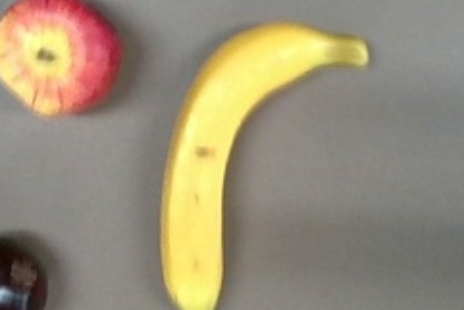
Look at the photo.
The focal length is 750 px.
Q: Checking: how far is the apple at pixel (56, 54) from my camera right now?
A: Approx. 39.4 centimeters
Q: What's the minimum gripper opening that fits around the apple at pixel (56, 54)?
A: Approx. 6.9 centimeters
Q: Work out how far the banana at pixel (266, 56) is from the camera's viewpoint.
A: Approx. 41.7 centimeters
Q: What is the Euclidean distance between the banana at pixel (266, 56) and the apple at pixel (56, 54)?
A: Approx. 11.6 centimeters
